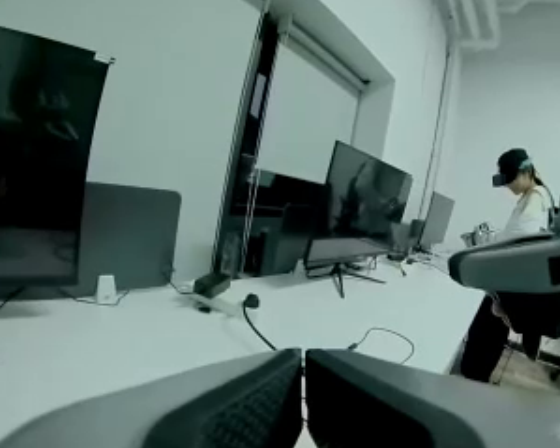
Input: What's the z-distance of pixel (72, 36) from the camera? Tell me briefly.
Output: I'd say 533 millimetres.
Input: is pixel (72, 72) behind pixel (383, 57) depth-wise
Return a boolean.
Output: false
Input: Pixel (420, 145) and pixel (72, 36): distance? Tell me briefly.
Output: My estimate is 2193 millimetres.
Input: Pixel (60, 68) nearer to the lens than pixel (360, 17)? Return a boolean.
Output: true
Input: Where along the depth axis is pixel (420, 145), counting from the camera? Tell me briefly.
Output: Its depth is about 2003 millimetres.
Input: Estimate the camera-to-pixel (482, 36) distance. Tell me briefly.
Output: 2004 millimetres or so.
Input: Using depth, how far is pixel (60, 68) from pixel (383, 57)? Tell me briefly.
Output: Roughly 1462 millimetres.
